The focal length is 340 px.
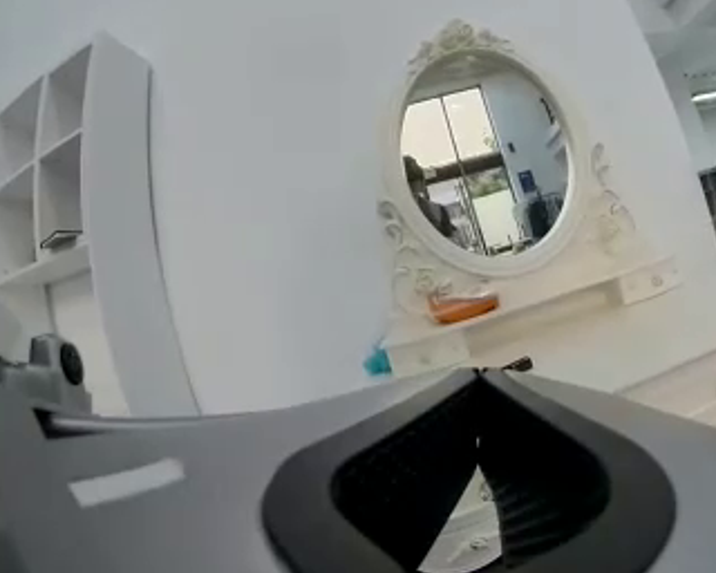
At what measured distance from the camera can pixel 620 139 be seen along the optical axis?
657mm

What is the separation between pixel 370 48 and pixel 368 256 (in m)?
0.579

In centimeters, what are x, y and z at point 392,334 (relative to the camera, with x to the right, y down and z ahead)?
(8.1, 11.9, 85.5)

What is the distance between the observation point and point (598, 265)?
0.709m

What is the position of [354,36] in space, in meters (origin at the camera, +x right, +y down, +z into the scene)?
(-0.056, -0.692, 0.829)

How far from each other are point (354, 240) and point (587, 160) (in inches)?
25.25

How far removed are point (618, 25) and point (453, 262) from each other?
0.920 metres

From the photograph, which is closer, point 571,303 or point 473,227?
point 571,303

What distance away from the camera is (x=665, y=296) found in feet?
1.805

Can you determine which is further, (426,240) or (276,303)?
(276,303)

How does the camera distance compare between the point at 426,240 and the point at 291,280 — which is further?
the point at 291,280

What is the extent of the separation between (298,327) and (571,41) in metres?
1.126

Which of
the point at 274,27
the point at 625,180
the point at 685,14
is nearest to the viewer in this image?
the point at 625,180

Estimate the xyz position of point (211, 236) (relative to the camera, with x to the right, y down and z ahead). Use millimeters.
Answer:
(-433, -133, 1029)

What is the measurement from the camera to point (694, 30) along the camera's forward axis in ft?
4.571

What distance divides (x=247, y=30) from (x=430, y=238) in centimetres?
88.6

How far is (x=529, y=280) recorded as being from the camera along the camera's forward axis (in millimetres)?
765

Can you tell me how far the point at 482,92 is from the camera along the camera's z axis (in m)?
0.774

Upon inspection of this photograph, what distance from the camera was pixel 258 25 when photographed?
3.020 ft

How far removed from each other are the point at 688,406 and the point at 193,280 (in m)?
1.220

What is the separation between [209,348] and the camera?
1081 millimetres

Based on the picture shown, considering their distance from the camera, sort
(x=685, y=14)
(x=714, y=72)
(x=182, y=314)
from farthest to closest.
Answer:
(x=714, y=72) → (x=685, y=14) → (x=182, y=314)

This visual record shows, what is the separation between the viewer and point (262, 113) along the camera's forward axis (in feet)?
3.066
